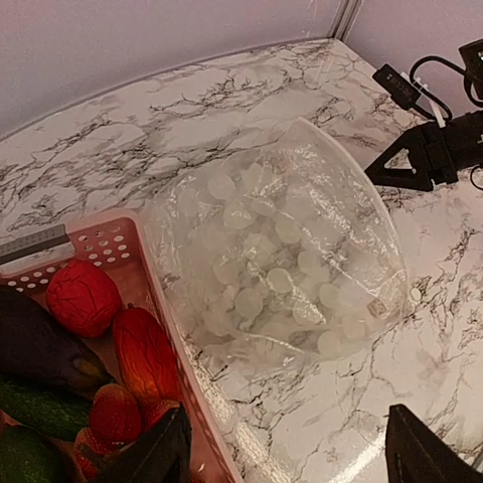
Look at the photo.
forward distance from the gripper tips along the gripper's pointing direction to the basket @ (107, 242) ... 19 cm.
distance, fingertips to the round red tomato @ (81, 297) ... 22 cm.
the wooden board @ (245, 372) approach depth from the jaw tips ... Not found.
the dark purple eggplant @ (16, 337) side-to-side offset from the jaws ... Left by 22 cm.
